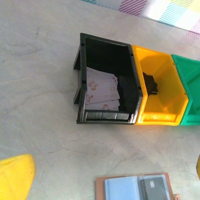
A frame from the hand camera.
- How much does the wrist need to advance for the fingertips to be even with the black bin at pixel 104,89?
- Looking down the gripper's axis, the fingertips are behind the black bin at pixel 104,89 by 28.2 cm.
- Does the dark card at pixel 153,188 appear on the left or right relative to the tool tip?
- In the photo, the dark card at pixel 153,188 is found to the right of the gripper.
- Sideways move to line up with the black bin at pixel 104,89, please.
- I need to move sideways to line up with the black bin at pixel 104,89, and the move is 2.3 cm left.
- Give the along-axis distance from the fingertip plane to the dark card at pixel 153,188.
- In the gripper's forward direction, the gap from the tips to the dark card at pixel 153,188 measures 13.7 cm.
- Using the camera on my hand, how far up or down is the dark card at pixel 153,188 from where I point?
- Relative to where the jaws point in the wrist view, the dark card at pixel 153,188 is 21.5 cm down.
